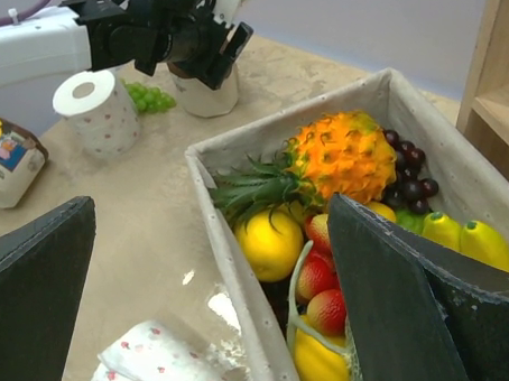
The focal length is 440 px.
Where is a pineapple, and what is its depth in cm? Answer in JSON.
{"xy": [341, 152], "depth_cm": 41.1}
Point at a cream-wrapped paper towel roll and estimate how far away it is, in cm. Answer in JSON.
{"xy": [91, 100], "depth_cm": 68.8}
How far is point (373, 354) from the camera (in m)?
0.105
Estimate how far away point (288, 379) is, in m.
0.354
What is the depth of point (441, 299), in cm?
7.4
